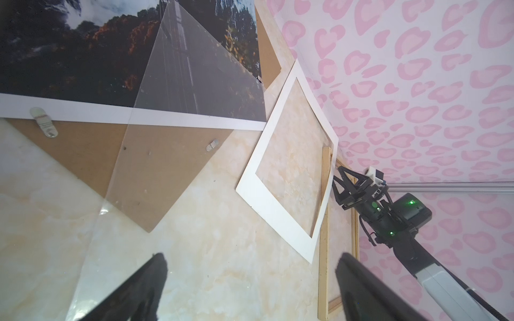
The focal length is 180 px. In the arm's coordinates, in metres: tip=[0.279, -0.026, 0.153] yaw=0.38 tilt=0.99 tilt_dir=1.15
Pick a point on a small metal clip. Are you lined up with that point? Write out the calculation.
Small metal clip: at (38, 113)
Spot straight below the gripper: (145, 227)
Error right in the image ≈ -0.085 m
Error up in the image ≈ 0.093 m
Image right, in the arm's axes = (cos(yaw), sin(yaw)) = (cos(0.38), sin(0.38)) = (0.929, 0.371)
Image up, in the arm's axes = (-sin(yaw), cos(yaw)) = (-0.371, 0.929)
Move = error right × image right + error up × image up = -0.085 × (0.929, 0.371) + 0.093 × (-0.371, 0.929) = (-0.113, 0.055) m
Target = tip + move = (0.279, -0.026) + (-0.113, 0.055) = (0.166, 0.029) m
Length of the move = √((-0.113)² + 0.055²) = 0.126 m
Lined up (within 0.02 m)? 0.126 ≥ 0.02, so no
